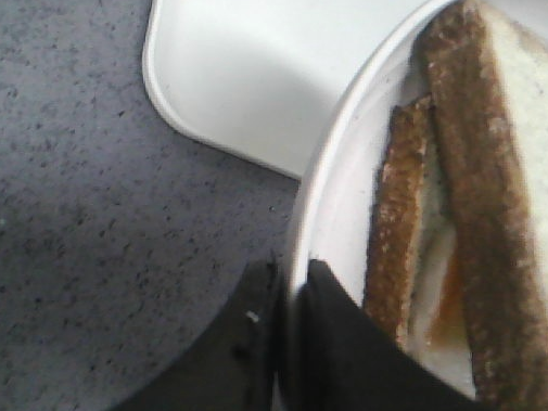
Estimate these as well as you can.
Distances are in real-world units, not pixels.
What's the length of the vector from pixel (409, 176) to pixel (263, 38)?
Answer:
20.0 cm.
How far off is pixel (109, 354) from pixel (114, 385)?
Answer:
1.3 cm.
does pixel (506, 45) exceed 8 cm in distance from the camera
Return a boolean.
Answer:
True
